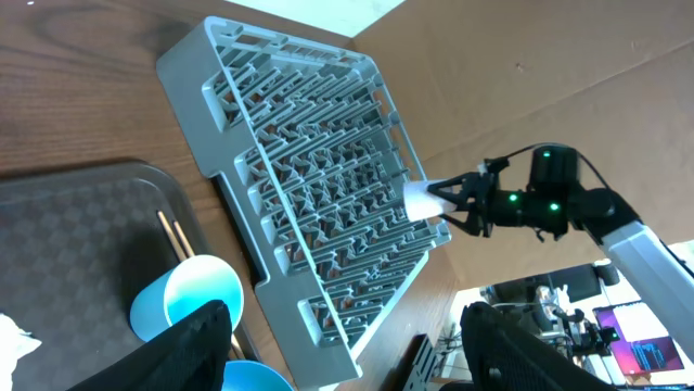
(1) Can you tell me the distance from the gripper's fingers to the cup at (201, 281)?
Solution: 27.5 cm
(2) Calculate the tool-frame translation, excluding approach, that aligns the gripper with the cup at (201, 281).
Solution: left by 13.9 cm, down by 14.4 cm
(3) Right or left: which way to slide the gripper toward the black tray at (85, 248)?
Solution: left
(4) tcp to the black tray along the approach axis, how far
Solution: 19.1 cm
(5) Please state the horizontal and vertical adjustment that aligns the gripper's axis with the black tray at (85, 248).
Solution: left by 23.9 cm, down by 10.9 cm
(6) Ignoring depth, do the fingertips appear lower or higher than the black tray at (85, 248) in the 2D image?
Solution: lower
